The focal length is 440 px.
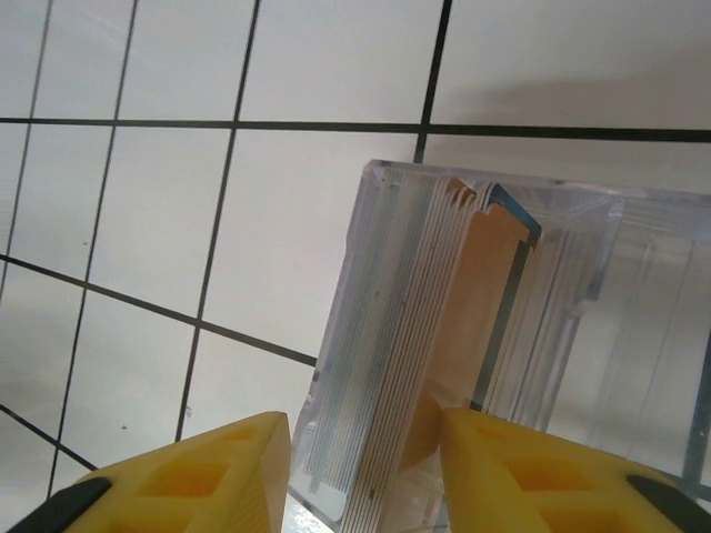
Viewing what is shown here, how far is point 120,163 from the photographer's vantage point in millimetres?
257

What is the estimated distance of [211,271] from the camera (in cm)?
21.6

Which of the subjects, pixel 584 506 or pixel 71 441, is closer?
pixel 584 506

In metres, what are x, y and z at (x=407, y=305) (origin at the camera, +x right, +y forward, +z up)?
(0.011, 0.092, -0.007)

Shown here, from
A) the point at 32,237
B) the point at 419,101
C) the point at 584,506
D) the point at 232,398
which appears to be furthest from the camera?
the point at 32,237

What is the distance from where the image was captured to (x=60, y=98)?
294 millimetres

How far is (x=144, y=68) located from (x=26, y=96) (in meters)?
0.13

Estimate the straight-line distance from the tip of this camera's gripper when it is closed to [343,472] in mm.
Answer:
11

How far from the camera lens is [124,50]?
10.36 inches

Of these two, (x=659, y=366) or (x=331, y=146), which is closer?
(x=659, y=366)

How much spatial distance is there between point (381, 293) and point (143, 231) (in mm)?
194

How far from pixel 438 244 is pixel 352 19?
0.14 m

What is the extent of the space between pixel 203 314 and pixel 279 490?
0.480 ft

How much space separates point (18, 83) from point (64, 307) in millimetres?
181

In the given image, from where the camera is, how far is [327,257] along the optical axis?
0.606ft

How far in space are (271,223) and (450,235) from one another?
0.13 m

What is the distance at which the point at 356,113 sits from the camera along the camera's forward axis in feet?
0.60

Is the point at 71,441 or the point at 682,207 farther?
the point at 71,441

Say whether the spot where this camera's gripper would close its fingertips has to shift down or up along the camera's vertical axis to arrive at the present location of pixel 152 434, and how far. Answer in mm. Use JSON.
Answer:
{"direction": "down", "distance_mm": 51}

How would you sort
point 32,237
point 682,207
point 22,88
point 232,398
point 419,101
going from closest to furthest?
point 682,207 < point 419,101 < point 232,398 < point 32,237 < point 22,88

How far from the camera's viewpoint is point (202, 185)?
22.3 centimetres

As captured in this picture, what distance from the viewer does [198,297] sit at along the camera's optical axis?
21.9 cm

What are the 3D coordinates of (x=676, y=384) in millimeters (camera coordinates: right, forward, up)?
(93, 126, -33)

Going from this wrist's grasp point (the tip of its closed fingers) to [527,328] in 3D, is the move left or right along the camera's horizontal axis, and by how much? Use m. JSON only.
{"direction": "right", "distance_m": 0.054}

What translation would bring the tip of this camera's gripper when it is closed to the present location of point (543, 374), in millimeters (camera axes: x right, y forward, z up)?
(59, 48, 1)

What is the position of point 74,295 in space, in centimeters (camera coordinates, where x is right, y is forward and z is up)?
(-17.4, 27.0, -1.5)

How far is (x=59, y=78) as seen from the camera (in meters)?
0.30
